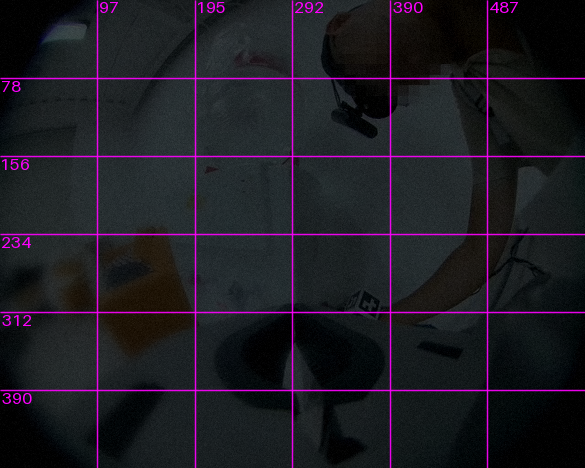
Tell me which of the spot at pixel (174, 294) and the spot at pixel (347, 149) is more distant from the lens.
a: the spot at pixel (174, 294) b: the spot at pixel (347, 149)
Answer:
a
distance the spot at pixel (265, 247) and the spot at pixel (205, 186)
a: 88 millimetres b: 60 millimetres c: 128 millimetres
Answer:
c
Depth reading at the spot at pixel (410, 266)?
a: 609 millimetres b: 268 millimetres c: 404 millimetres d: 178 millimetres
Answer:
c
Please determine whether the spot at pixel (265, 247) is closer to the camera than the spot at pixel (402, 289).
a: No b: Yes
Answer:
b
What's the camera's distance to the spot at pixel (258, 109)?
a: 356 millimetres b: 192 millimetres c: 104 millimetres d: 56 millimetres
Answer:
b
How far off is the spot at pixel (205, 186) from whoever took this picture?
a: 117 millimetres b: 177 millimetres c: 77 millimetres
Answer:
b
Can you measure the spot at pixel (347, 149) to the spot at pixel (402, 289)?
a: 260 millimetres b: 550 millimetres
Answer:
b
